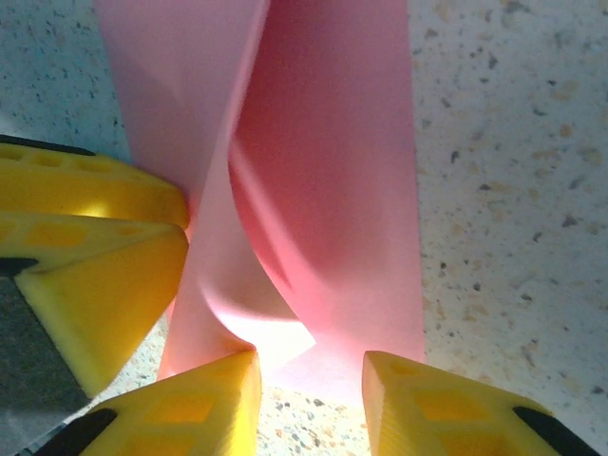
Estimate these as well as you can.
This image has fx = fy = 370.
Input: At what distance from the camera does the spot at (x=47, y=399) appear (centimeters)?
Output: That's 7.7 cm.
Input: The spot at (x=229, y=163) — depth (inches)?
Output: Approximately 4.3 in.
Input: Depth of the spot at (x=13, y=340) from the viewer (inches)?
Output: Somewhere near 2.7 in.
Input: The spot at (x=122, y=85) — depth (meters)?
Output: Somewhere near 0.126 m.
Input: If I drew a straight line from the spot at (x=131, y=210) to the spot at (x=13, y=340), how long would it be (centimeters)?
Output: Looks like 5.4 cm.
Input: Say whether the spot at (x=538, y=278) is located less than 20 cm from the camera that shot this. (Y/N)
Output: Y
